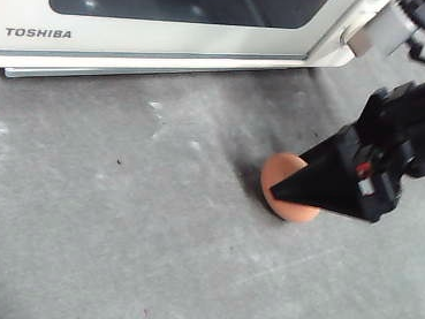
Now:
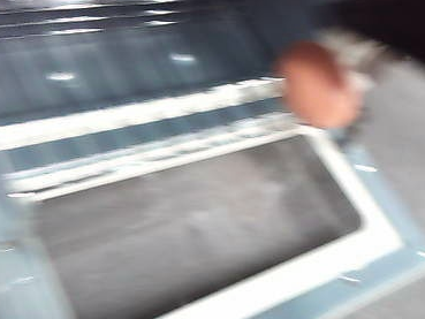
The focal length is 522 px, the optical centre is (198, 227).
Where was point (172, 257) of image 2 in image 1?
[173, 174]
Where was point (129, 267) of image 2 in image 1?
[136, 175]
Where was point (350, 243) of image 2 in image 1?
hidden
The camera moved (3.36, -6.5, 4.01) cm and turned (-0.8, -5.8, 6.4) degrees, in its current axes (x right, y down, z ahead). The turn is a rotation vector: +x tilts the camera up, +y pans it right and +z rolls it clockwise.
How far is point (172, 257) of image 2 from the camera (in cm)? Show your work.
Match in image 1: (173, 174)
Lens distortion: small
Without the rotation = (173, 174) rotated by (0.8, 5.8, -6.4) degrees = (220, 167)
Shift in y = 167 - 257 = -90 px
Pixels from centre = 167 - 227 = -60 px
Depth = (focal length * move down - pixels from centre * move ahead) / shift = (522 * (-6.5) - (-60) * 4.01) / (-90) = (-3393 - (-240.6)) / (-90) = -3152.4 / (-90) = 35.0 cm
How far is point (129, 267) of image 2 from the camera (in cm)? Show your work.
Match in image 1: (136, 175)
Lens distortion: small
Without the rotation = (136, 175) rotated by (0.8, 5.8, -6.4) degrees = (183, 172)
Shift in y = 172 - 267 = -95 px
Pixels from centre = 172 - 227 = -55 px
Depth = (focal length * move down - pixels from centre * move ahead) / shift = (522 * (-6.5) - (-55) * 4.01) / (-95) = (-3393 - (-220.55)) / (-95) = -3172.45 / (-95) = 33.4 cm
